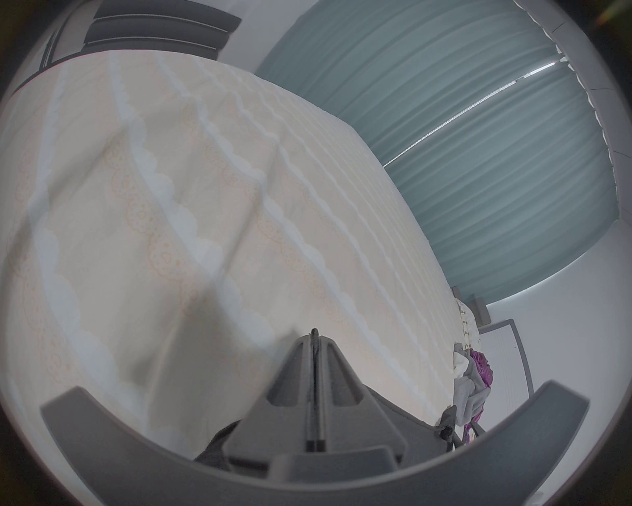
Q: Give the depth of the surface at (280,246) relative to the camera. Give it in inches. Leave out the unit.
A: 5.2
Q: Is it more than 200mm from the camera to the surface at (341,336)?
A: no
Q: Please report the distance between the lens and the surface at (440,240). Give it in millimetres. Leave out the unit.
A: 1252
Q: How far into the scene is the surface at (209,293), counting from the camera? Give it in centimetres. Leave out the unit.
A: 8.2
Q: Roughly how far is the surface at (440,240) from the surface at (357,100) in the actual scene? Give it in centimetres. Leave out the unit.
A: 132.3
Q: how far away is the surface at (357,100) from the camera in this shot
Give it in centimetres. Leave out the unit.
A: 104.2
